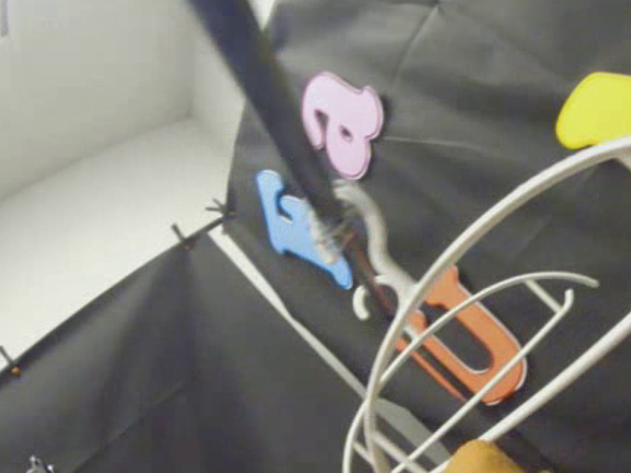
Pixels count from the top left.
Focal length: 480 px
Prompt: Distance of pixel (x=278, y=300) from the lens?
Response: roughly 1.35 metres

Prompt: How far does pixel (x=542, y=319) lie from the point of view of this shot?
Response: roughly 0.65 metres

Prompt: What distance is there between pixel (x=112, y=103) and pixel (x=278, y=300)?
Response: roughly 1.53 metres

